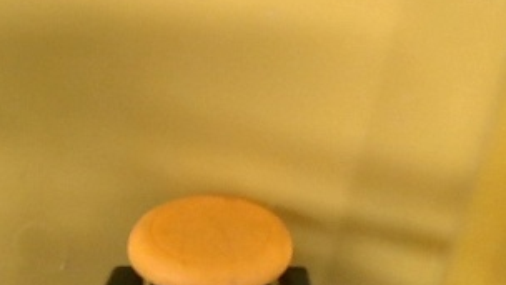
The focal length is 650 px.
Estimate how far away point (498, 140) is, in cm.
15.9
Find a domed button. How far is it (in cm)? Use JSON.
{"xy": [210, 265], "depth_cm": 14.0}
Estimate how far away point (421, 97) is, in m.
0.16
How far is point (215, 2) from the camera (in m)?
0.16
